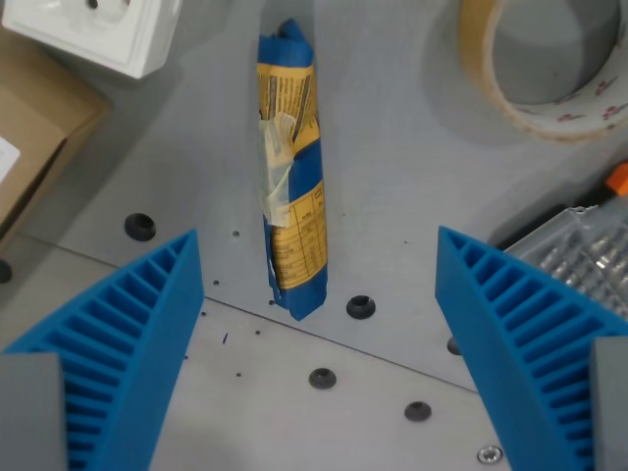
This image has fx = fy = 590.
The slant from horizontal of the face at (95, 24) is 44°.
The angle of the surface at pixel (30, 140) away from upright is 90°.
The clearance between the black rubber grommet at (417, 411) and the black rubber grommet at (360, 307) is 3 inches.
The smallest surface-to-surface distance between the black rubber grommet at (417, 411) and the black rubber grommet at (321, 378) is 2 inches.
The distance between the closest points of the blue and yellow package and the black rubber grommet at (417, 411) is 5 inches.
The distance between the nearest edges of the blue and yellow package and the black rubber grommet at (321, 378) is 3 inches.
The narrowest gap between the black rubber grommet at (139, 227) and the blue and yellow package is 3 inches.
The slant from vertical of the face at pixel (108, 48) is 82°.
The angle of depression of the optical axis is 65°.
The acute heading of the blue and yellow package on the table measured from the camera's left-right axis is 88°.
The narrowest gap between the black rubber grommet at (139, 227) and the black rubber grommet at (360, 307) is 5 inches.
